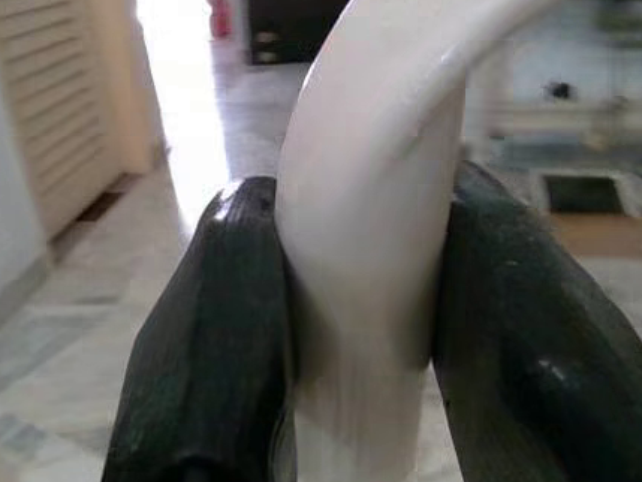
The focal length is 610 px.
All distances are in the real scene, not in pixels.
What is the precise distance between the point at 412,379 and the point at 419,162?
0.038 metres

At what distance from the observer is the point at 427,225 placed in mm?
68

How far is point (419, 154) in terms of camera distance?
6.2 centimetres

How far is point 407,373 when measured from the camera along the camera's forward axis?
87 mm

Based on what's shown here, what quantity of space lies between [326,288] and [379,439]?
37mm

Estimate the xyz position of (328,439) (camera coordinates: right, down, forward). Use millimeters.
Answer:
(1, 30, 95)

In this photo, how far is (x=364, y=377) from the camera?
3.27 inches

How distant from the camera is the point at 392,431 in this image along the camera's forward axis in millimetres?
99

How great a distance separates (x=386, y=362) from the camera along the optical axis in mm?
82

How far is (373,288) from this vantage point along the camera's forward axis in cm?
7.1

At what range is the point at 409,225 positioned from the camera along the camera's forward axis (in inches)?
2.62

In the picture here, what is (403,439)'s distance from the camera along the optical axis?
104 mm

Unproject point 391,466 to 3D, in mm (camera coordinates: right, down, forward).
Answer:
(12, 38, 108)

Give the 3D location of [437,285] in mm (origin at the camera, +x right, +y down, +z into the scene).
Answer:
(14, 5, 75)
